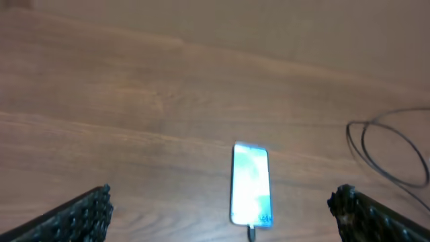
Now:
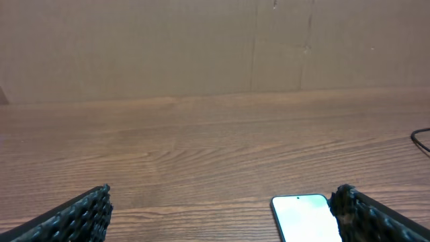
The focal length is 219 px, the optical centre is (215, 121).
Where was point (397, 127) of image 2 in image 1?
[344, 115]
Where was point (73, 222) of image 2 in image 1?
on the gripper
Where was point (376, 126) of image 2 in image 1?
[330, 111]
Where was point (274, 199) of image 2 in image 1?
[235, 145]
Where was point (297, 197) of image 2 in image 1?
[250, 148]
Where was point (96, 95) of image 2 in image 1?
[113, 21]
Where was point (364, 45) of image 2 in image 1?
[357, 37]
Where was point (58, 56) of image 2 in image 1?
out of view
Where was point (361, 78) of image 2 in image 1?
[344, 64]
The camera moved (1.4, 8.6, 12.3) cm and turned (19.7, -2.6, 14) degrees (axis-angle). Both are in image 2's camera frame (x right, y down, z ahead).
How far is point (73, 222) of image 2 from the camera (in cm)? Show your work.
Match in image 1: it moves with the camera, so can't triangulate
Estimated depth ≈ 6.7 cm
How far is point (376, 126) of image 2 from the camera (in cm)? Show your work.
Match in image 1: (330, 111)
Lens distortion: small
With the camera's turn undone = (330, 111) rotated by (-19.7, 2.6, -14) degrees = (349, 157)
Parallax in y = 157 − 126 = 31 px
Pixels from centre = 157 − 121 = 36 px
Depth = (focal length × move down − pixels from centre × move ahead) / parallax = (219 × 8.6 − 36 × 12.3) / 31 = (1883.4 − 442.8) / 31 = 1440.6 / 31 = 46.5 cm
